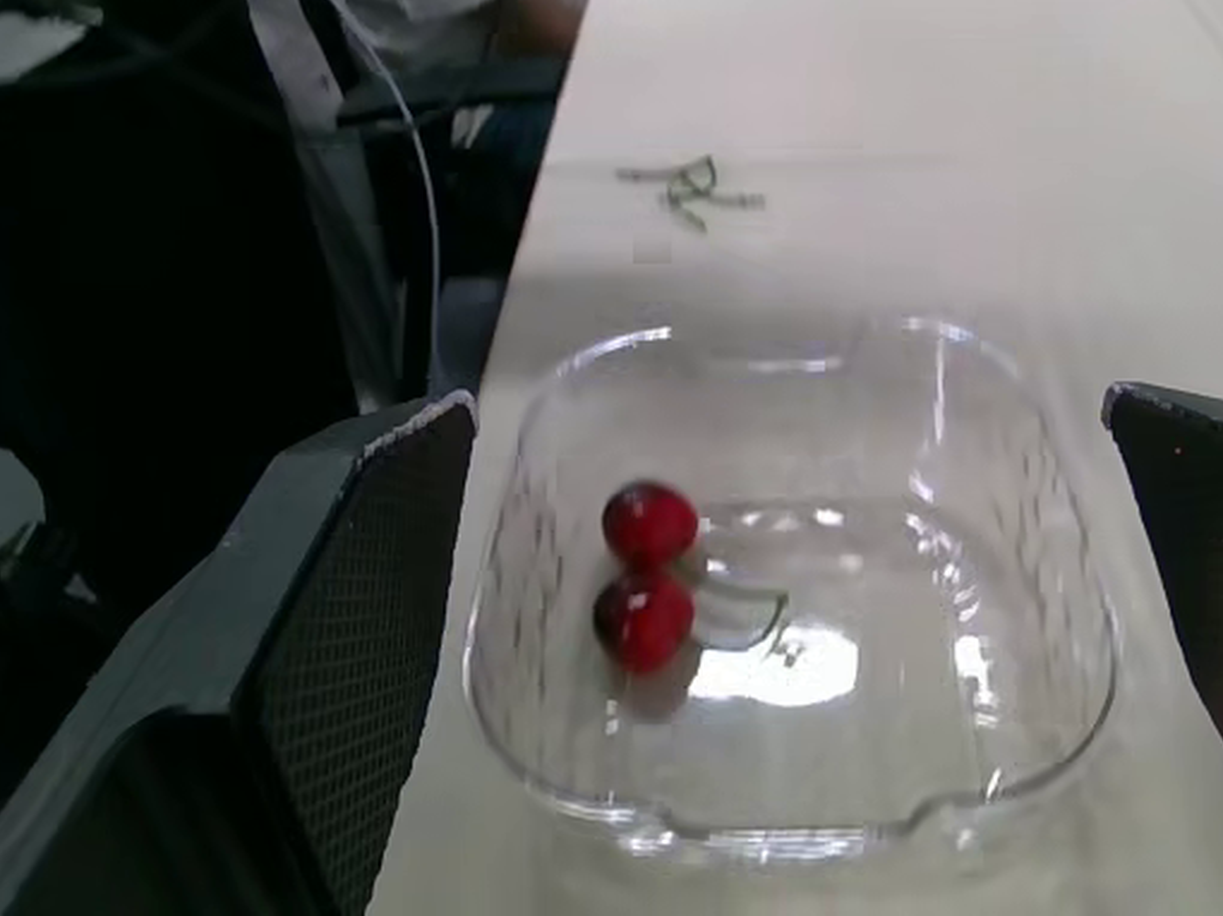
> Estimate the cherry near x=643, y=615's real width, not how big it looks in the image.
a) 2.0 inches
b) 3.3 inches
c) 1.2 inches
d) 5.5 inches
c)
> what depth is the cherry near x=643, y=615 at
a) 11.3 inches
b) 19.4 inches
a)
